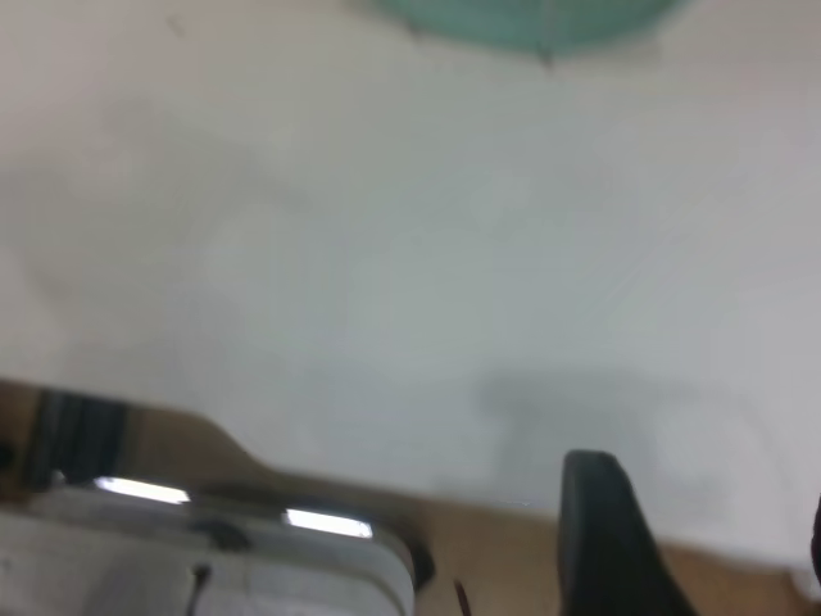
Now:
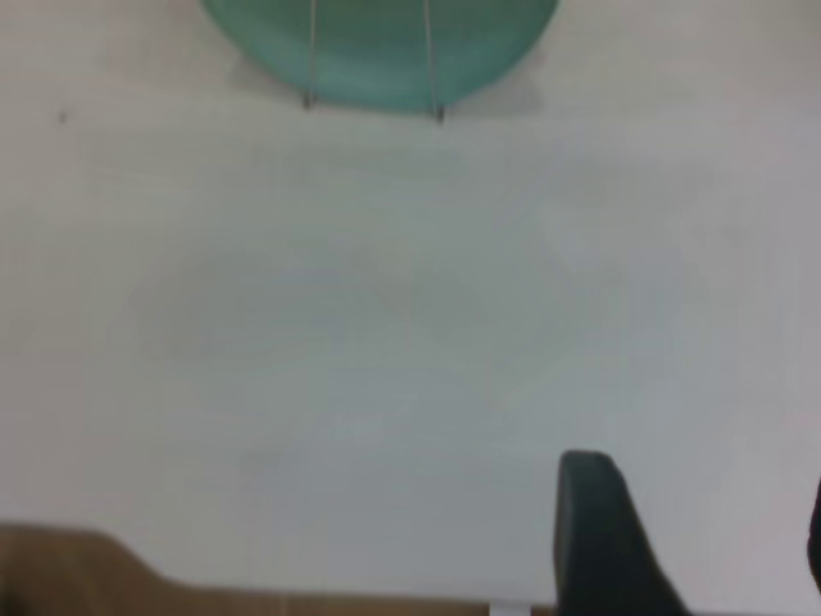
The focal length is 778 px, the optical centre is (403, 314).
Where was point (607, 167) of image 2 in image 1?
[715, 135]
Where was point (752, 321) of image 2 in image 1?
out of view
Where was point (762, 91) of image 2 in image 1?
out of view
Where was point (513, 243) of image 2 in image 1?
[603, 210]
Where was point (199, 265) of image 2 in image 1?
[299, 201]
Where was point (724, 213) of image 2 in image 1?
out of view
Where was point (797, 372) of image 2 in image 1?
out of view
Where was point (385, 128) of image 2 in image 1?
[492, 69]
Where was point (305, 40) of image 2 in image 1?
out of view
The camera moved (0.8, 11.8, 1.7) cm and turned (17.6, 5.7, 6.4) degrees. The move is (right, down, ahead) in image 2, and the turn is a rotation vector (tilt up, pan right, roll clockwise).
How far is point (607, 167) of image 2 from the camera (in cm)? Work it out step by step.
Same point in image 1: (715, 135)
Lens distortion: small
Without the rotation = (715, 135) rotated by (-17.6, -5.7, -6.4) degrees = (613, 351)
Parallax in y = 351 − 167 = 184 px
Pixels from centre = 351 − 314 = 37 px
Depth = (focal length × move down − pixels from centre × move ahead) ÷ parallax = (778 × 11.8 − 37 × 1.7) ÷ 184 = (9180.4 − 62.9) ÷ 184 = 9117.5 ÷ 184 = 49.6 cm
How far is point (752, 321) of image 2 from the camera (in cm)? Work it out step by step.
Same point in image 1: out of view, so can't triangulate
Depth by eye ≈ 45.5 cm
